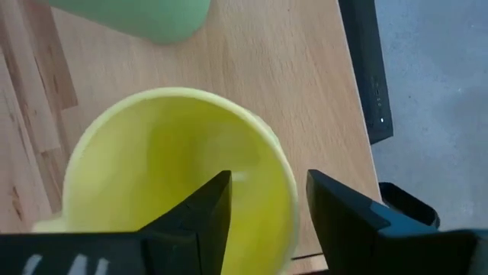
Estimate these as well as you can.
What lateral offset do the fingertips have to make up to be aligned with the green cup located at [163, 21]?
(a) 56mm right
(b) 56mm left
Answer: b
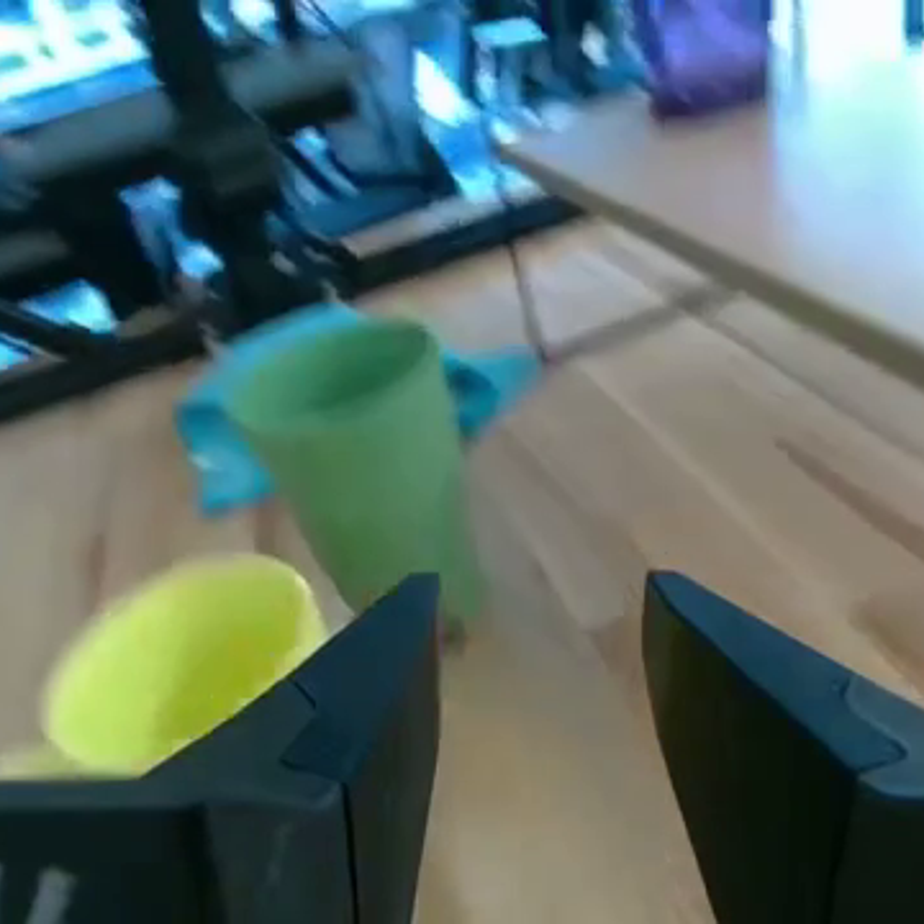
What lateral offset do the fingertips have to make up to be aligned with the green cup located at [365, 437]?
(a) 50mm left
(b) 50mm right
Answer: a
